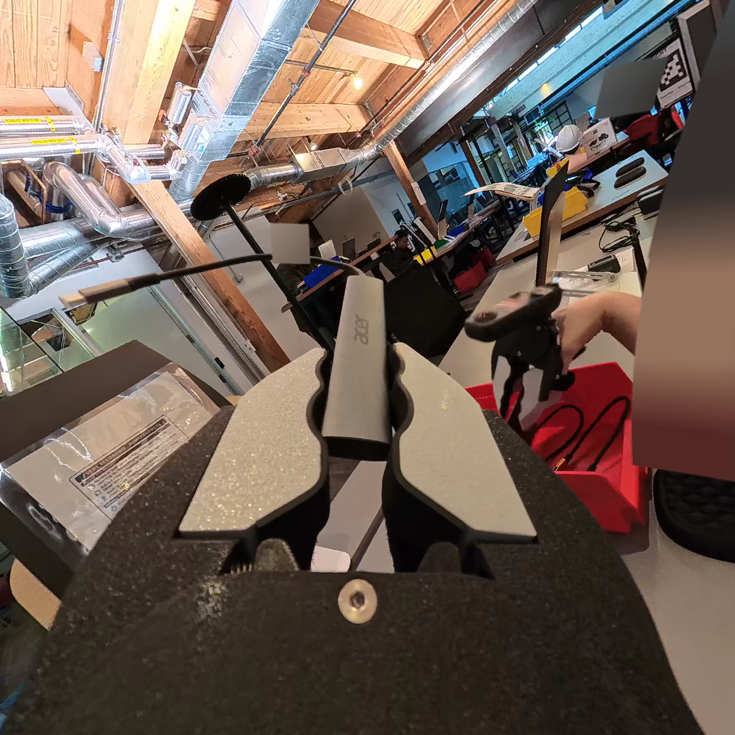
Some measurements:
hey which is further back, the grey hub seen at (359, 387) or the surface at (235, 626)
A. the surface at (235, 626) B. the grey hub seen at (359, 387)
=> B. the grey hub seen at (359, 387)
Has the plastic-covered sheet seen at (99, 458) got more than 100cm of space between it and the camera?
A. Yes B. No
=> B. No
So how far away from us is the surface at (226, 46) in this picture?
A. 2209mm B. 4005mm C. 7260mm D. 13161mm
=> A. 2209mm
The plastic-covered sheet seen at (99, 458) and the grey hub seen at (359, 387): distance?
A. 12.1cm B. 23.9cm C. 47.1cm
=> C. 47.1cm
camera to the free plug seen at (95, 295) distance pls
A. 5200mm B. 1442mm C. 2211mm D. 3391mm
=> C. 2211mm
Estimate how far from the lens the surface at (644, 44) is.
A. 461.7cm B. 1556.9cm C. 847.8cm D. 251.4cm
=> A. 461.7cm
